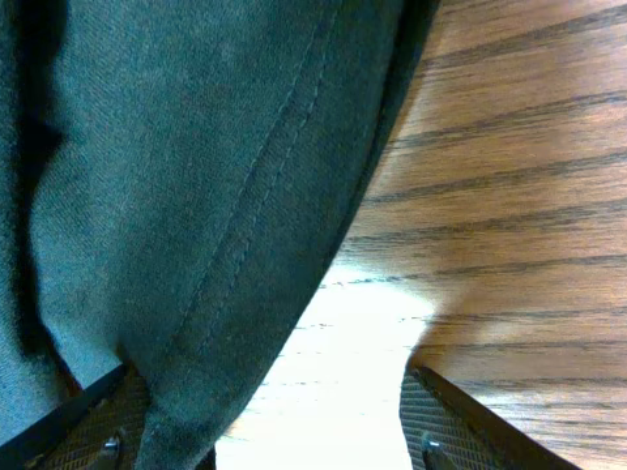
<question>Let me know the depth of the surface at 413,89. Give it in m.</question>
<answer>0.075 m</answer>
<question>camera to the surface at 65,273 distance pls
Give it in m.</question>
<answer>0.095 m</answer>
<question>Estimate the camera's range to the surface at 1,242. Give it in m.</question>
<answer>0.089 m</answer>
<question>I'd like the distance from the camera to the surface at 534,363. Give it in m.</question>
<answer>0.092 m</answer>
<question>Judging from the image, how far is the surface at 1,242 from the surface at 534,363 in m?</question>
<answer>0.119 m</answer>
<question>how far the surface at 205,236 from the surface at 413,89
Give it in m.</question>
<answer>0.049 m</answer>
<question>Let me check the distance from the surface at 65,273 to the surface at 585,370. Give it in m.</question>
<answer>0.114 m</answer>
